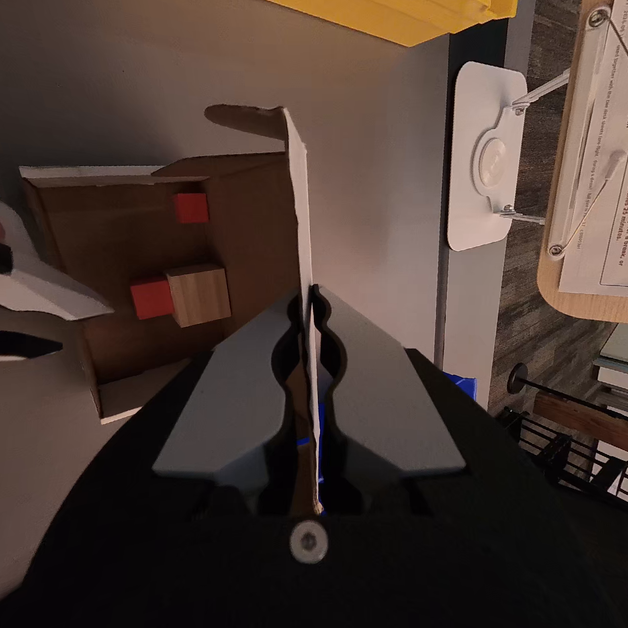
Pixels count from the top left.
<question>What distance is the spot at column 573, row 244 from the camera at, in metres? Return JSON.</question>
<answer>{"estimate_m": 0.332}</answer>
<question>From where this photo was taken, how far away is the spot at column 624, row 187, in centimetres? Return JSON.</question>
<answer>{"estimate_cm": 30.1}</answer>
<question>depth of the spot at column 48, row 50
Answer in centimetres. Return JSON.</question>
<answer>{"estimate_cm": 19.7}</answer>
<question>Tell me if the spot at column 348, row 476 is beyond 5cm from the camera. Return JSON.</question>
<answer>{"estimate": true}</answer>
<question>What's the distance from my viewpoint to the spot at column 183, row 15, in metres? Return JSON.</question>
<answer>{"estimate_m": 0.230}</answer>
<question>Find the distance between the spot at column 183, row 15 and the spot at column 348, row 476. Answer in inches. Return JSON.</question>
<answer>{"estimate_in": 12.2}</answer>
